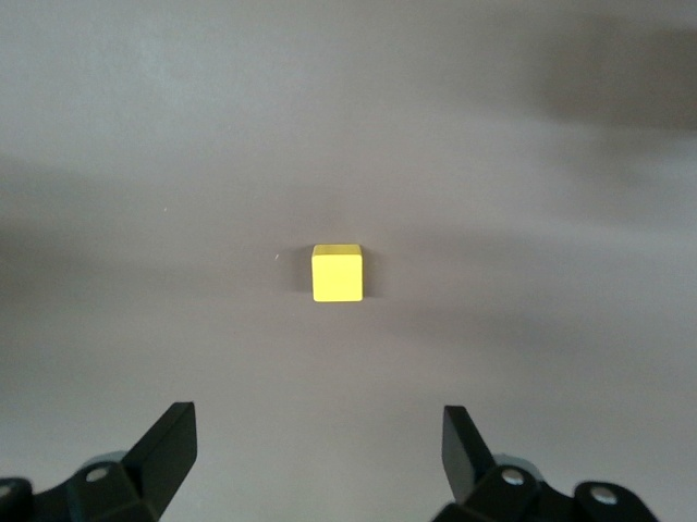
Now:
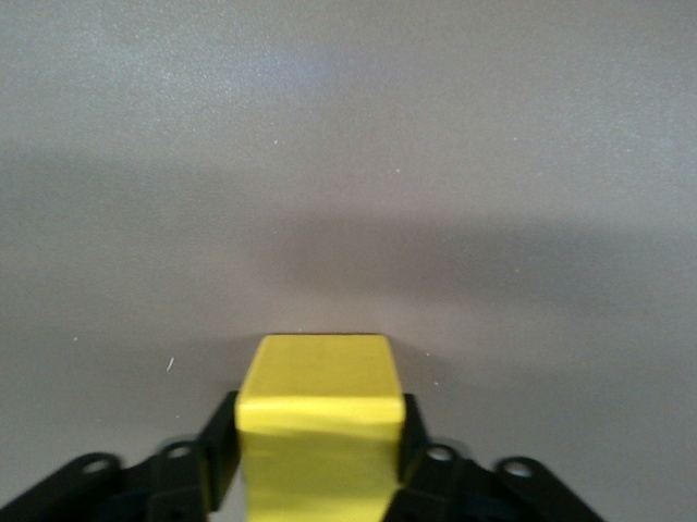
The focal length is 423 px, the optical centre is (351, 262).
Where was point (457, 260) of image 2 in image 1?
[381, 215]
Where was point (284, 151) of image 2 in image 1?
[320, 178]
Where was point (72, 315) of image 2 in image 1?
[242, 238]
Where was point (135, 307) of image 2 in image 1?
[265, 234]
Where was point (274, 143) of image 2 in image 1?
[316, 175]
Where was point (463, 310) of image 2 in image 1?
[385, 234]
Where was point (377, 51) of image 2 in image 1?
[351, 145]
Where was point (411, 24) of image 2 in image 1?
[361, 136]
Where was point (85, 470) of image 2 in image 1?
on the gripper
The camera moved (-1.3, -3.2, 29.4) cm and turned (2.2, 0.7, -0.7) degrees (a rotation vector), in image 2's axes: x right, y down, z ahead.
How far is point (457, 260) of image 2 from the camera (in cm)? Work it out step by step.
In image 1: (381, 215)
Lens distortion: small
With the camera's turn undone = (381, 215) rotated by (-2.2, -0.7, 0.7) degrees = (376, 232)
Parallax in x = 376 - 457 = -81 px
Pixels from centre = 376 - 351 = 25 px
Depth = (focal length * move right - pixels from centre * move ahead) / parallax = (423 * (-1.3) - 25 * 29.4) / (-81) = (-549.9 - 735) / (-81) = -1284.9 / (-81) = 15.9 cm
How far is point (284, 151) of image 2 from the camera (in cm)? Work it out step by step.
In image 1: (320, 178)
Lens distortion: small
With the camera's turn undone = (320, 178) rotated by (-2.2, -0.7, 0.7) degrees = (316, 194)
Parallax in y = 194 - 151 = 43 px
Pixels from centre = 194 - 262 = -68 px
Depth = (focal length * move down - pixels from centre * move ahead) / parallax = (423 * (-3.2) - (-68) * 29.4) / 43 = (-1353.6 - (-1999.2)) / 43 = 645.6 / 43 = 15.0 cm
